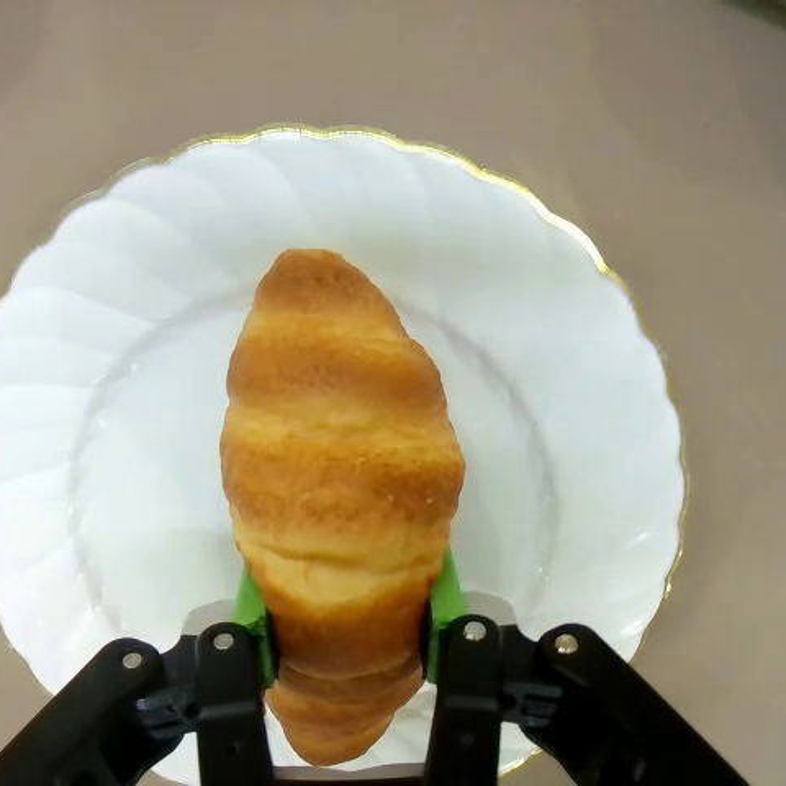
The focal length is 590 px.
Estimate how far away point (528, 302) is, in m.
0.140
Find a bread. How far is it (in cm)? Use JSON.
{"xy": [343, 465], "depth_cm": 11.1}
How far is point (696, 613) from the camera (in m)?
0.169
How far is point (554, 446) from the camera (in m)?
0.149
